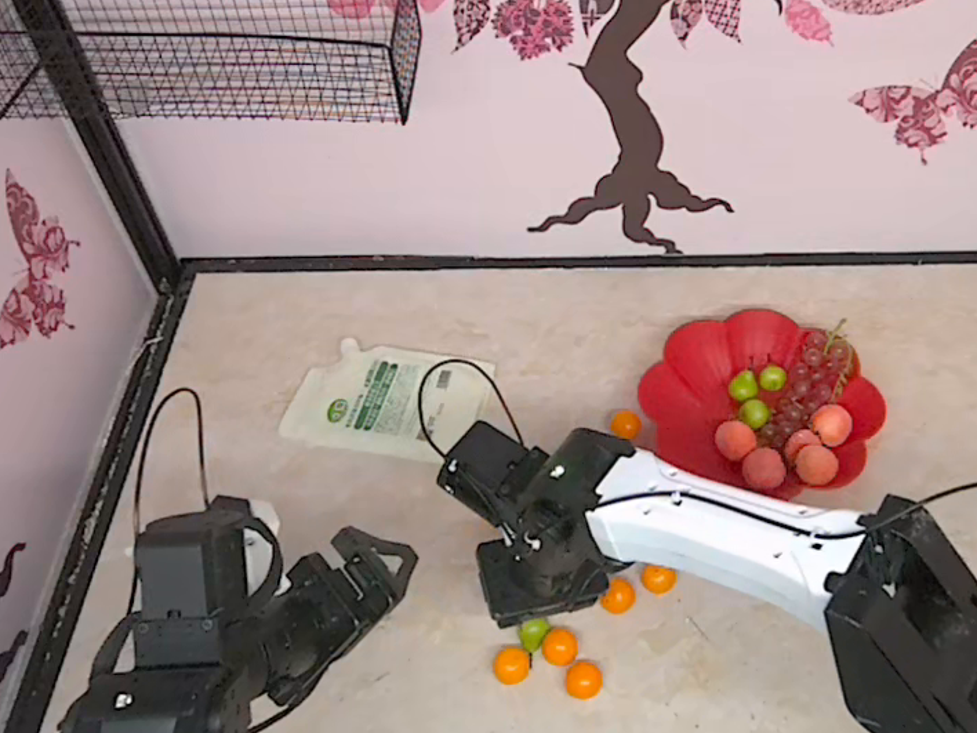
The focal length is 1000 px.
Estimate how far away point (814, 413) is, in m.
1.043
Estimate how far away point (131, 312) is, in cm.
121.4
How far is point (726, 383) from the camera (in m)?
1.100
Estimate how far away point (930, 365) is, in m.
1.132
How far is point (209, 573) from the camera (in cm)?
59.6
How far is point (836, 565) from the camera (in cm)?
56.5
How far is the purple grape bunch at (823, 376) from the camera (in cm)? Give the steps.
Actual size ≈ 12.5 cm
Opposite edges: (807, 430), (839, 321)
Apparent size = √((839 - 807)² + (430 - 321)²) = 114 px
Distance = focal length · actual size / apparent size = 1000 · 12.5 / 114 = 109.6 cm
